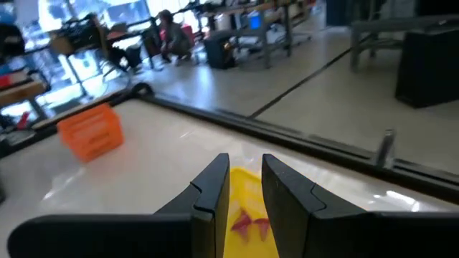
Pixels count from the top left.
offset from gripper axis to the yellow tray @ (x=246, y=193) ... 1.1 centimeters to the right; 11.6 centimeters down
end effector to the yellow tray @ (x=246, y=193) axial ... 13.9 centimeters
